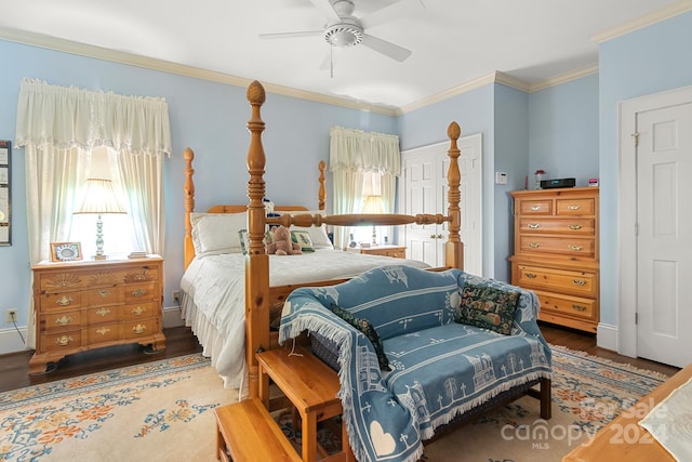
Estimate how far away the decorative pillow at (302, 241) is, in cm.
359.1
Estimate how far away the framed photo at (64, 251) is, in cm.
304.9
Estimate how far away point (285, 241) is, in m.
3.383
